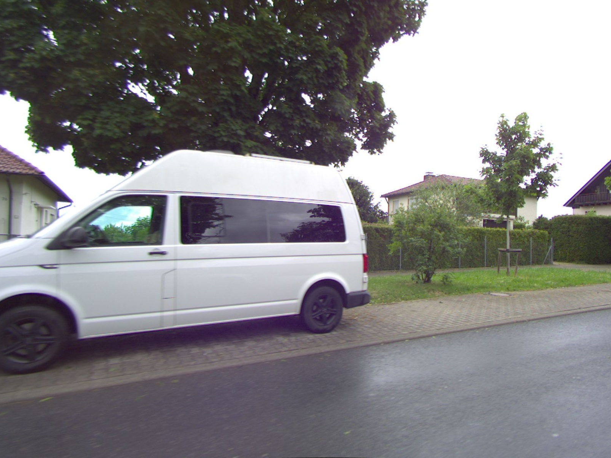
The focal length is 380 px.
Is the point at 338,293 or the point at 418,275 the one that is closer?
the point at 338,293

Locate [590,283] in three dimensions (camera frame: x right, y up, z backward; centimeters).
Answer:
(926, -170, -1164)

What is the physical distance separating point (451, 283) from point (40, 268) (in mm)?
9234

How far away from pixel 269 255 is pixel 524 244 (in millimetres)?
20112

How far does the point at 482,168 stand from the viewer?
44.5 ft

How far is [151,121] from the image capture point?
616cm

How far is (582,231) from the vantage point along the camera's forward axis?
2223cm

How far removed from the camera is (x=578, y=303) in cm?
786

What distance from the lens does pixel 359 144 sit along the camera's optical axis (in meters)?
9.57

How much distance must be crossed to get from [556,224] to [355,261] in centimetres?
2374

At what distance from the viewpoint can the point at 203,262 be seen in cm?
464

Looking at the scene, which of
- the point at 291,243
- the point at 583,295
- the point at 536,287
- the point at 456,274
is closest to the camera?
the point at 291,243

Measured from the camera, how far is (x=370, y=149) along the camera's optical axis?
9783 millimetres

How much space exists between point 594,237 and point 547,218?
2.86m

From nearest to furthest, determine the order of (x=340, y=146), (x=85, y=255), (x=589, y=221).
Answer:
(x=85, y=255)
(x=340, y=146)
(x=589, y=221)

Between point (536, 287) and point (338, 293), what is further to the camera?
point (536, 287)

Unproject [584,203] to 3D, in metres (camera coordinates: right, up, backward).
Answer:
(33.15, 2.97, -42.76)

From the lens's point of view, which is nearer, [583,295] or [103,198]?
[103,198]

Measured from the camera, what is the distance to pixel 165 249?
14.7 feet

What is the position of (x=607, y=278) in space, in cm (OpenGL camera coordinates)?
(1109, -173, -1312)

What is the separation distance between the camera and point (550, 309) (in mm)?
7253

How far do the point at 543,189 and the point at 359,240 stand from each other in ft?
38.0

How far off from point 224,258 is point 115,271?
1.19 meters
